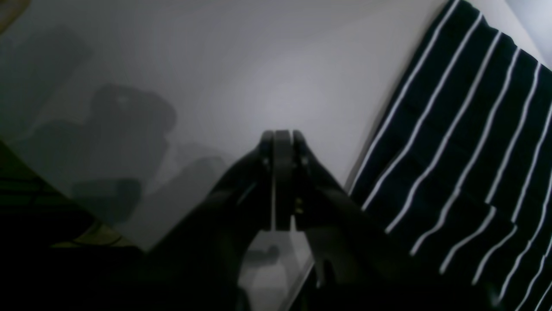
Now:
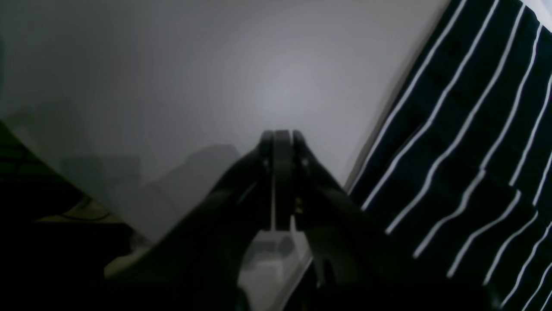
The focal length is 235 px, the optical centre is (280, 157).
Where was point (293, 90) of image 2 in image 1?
[287, 124]
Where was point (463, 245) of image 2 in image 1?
[445, 257]
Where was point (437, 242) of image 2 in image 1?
[421, 255]
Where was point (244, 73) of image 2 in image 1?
[245, 112]
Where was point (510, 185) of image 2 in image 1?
[486, 202]
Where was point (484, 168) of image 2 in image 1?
[459, 187]
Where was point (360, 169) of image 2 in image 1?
[348, 191]
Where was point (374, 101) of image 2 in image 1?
[357, 131]
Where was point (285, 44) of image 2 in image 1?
[279, 87]
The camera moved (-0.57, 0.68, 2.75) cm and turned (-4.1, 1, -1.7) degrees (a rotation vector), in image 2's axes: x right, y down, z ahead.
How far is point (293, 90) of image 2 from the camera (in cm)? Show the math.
Match in image 1: (287, 124)
Lens distortion: small
With the camera's turn undone = (287, 124) rotated by (4.1, -1, 1.7) degrees = (284, 107)
Disparity in y = 107 − 90 = 17 px
Pixels from centre = 107 − 157 = -50 px
Depth = (focal length × move down − pixels from centre × move ahead) / disparity = (235 × 0.68 − (-50) × 2.75) / 17 = (159.8 − (-137.5)) / 17 = 297.3 / 17 = 17.5 cm
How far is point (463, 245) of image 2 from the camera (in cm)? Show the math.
Match in image 1: (445, 257)
Lens distortion: small
With the camera's turn undone = (445, 257) rotated by (4.1, -1, 1.7) degrees = (432, 241)
Disparity in x = 432 − 463 = -31 px
Pixels from centre = 432 − 280 = 152 px
Depth = (focal length × move right − pixels from centre × move ahead) / disparity = (235 × (-0.57) − 152 × 2.75) / (-31) = (-133.95 − 418) / (-31) = -551.95 / (-31) = 17.8 cm
